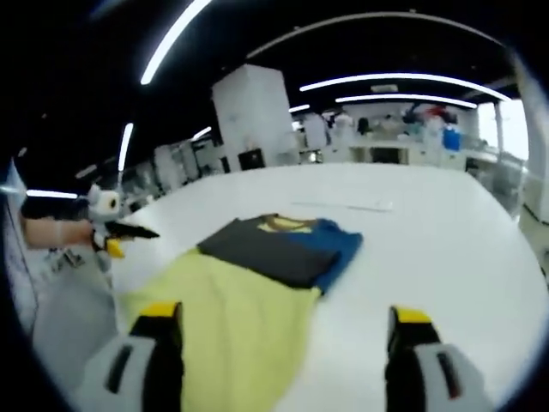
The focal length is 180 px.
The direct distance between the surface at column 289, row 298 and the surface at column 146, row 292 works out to 30.6 cm.
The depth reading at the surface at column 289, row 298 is 22.7 cm.
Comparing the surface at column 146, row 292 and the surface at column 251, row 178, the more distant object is the surface at column 251, row 178.
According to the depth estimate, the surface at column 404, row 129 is 416.3 cm from the camera.
